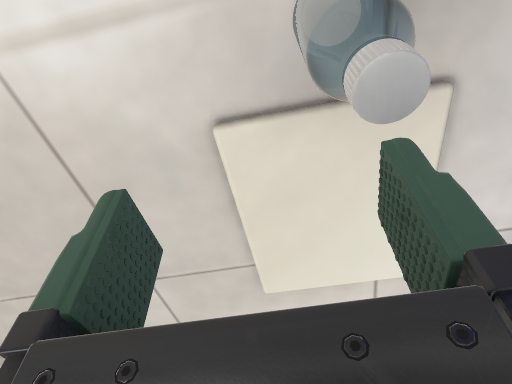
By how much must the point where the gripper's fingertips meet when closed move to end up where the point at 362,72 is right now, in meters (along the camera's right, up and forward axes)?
(0.041, 0.051, -0.002)

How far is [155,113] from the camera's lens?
0.280 metres

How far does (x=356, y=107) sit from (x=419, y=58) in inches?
1.13

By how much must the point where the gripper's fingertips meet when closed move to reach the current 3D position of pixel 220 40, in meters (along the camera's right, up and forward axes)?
(-0.027, 0.117, 0.112)

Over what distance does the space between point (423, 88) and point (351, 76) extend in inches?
1.15

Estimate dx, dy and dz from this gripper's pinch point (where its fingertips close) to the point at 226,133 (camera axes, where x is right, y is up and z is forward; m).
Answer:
(-0.026, 0.054, 0.149)

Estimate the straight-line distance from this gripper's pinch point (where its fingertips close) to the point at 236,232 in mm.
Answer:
252

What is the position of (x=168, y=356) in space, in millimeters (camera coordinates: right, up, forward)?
(-17, -32, 63)

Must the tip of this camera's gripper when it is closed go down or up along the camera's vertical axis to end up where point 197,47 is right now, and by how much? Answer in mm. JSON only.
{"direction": "up", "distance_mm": 113}

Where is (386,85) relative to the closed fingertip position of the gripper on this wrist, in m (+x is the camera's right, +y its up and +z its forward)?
(0.052, 0.047, 0.001)

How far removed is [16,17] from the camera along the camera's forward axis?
23.1cm

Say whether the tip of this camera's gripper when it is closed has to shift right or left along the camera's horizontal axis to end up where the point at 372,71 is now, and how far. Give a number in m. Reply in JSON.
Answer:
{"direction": "right", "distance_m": 0.045}

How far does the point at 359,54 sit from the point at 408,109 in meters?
0.031

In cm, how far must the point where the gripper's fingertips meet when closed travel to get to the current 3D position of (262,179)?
18.3

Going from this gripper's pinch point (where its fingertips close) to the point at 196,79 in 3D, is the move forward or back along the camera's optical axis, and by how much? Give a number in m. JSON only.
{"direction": "forward", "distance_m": 0.130}

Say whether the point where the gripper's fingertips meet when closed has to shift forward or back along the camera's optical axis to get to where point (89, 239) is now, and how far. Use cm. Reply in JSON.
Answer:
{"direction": "back", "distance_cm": 2.6}

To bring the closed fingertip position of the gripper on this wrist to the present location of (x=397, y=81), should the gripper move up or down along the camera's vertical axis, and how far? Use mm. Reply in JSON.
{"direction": "up", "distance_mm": 49}

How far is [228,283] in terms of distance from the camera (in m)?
0.444

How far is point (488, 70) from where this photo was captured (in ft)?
0.853

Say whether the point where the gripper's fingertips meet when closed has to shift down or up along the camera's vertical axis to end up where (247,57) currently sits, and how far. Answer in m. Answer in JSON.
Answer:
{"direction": "up", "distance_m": 0.108}
